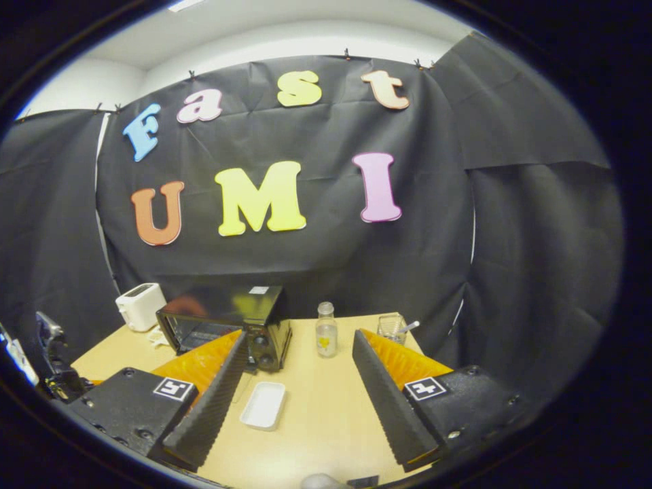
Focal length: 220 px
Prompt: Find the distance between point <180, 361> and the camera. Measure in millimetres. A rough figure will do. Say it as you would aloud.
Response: Eighty millimetres.

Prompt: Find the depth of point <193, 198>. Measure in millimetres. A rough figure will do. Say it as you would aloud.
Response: Seven hundred eighty millimetres.

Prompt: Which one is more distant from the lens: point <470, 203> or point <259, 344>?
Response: Point <470, 203>.

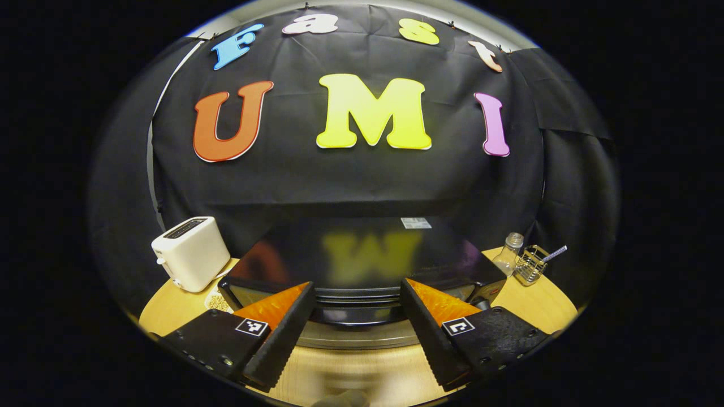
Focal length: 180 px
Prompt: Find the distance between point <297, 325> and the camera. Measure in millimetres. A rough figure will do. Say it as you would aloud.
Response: Eighty-nine millimetres.

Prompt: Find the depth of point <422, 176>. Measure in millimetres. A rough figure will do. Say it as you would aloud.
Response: Five hundred twenty-six millimetres.

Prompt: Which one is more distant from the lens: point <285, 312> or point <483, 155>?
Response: Point <483, 155>.

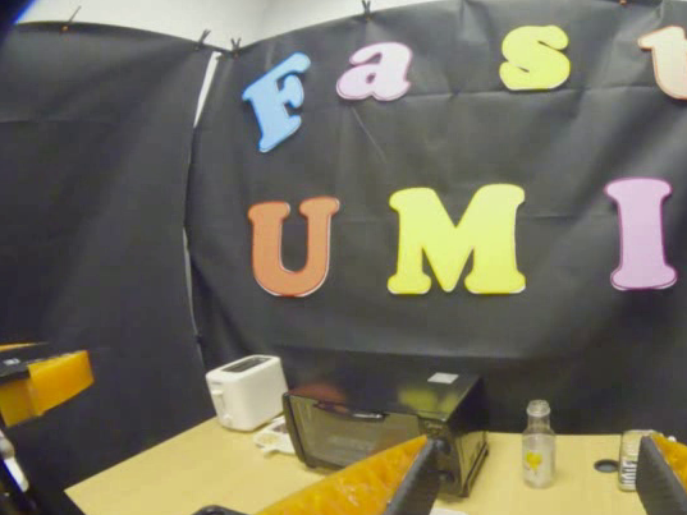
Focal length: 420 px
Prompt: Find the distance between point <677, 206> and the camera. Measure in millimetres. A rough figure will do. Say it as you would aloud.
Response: Six hundred ninety-eight millimetres.

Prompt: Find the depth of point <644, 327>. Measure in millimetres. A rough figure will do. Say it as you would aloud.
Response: Seven hundred thirty-seven millimetres.

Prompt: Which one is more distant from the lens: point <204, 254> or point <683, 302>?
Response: Point <204, 254>.

